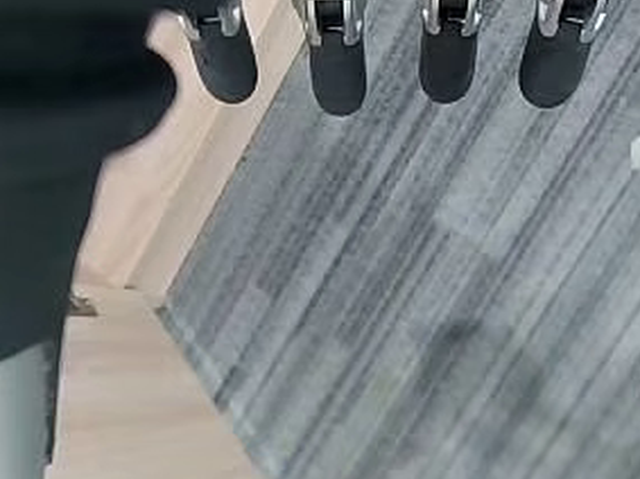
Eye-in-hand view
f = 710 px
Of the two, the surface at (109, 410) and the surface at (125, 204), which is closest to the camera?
I'd say the surface at (109, 410).
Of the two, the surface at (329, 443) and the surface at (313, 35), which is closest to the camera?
I'd say the surface at (313, 35).
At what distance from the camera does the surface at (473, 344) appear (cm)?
Close to 63.7 cm.
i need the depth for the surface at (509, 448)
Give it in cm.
Roughly 61.7 cm.
